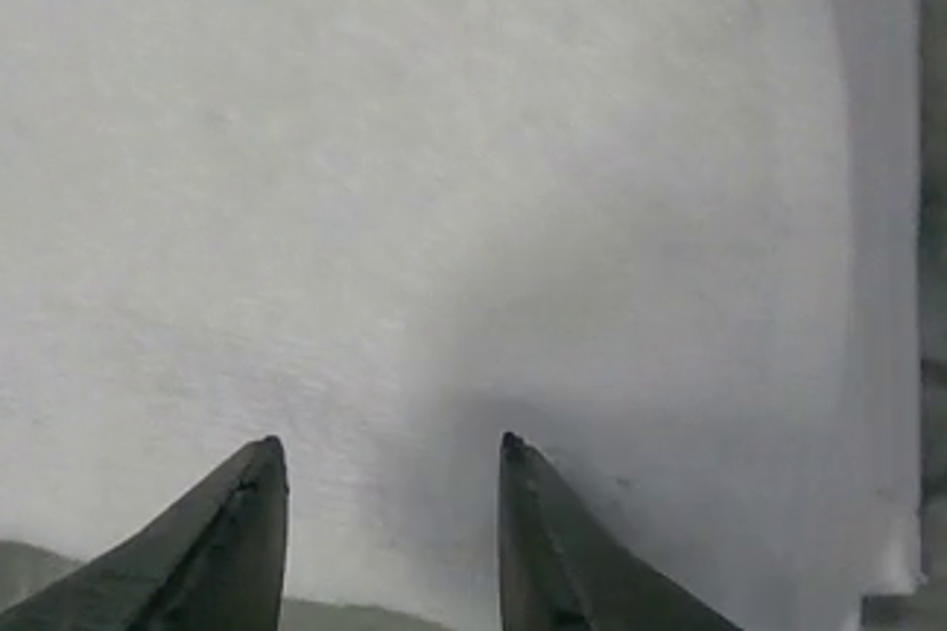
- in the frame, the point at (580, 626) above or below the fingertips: below
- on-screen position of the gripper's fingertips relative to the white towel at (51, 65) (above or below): below
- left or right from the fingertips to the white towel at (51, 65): left
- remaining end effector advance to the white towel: 7 cm
